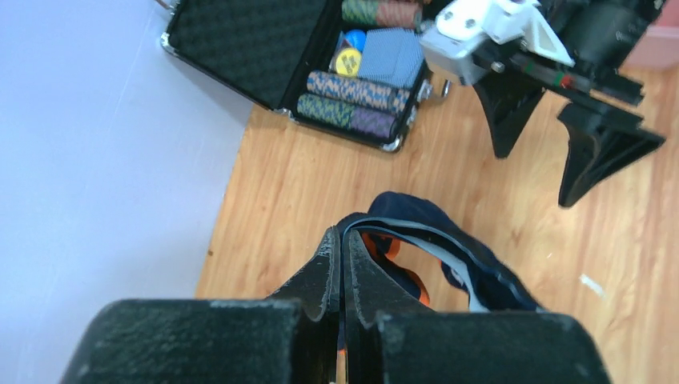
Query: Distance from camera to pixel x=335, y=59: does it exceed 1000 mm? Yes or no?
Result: no
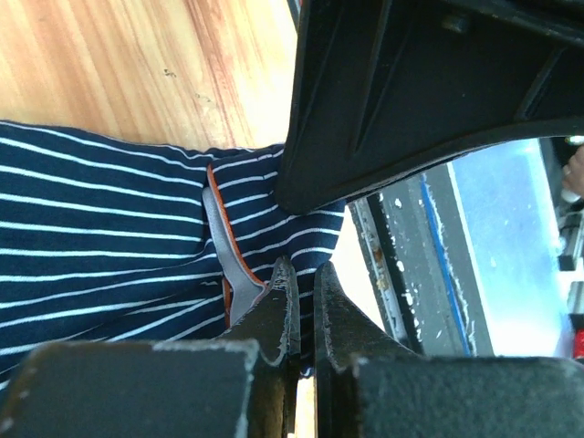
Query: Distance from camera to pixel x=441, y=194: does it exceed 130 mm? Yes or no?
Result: yes
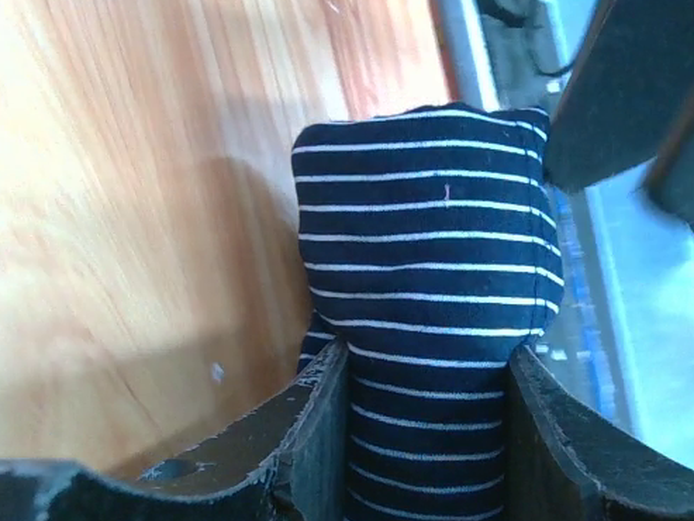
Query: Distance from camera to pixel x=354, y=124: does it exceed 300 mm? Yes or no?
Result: no
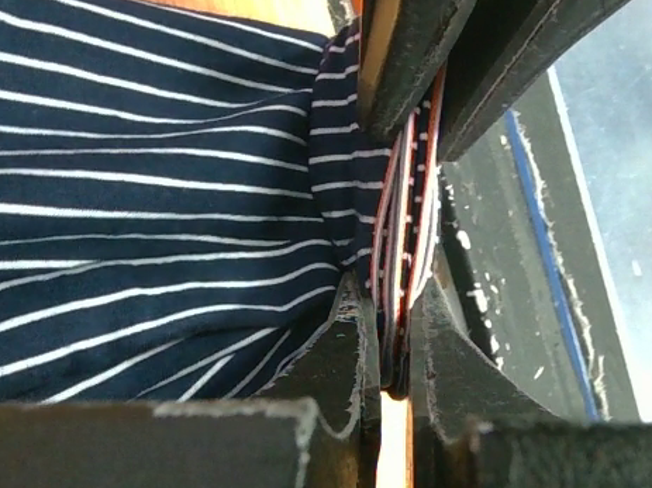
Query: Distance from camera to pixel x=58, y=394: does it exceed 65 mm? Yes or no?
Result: yes
